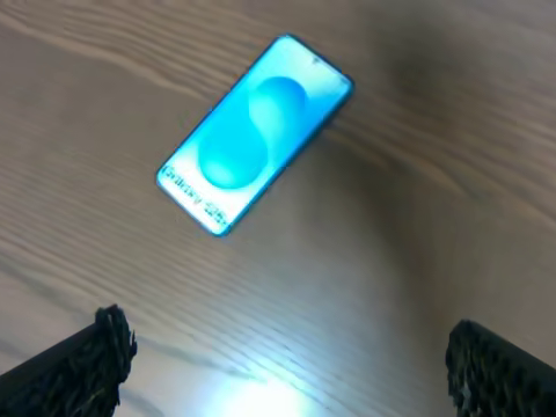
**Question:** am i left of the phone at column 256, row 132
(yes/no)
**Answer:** No.

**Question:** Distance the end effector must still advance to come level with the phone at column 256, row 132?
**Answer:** 21.7 cm.

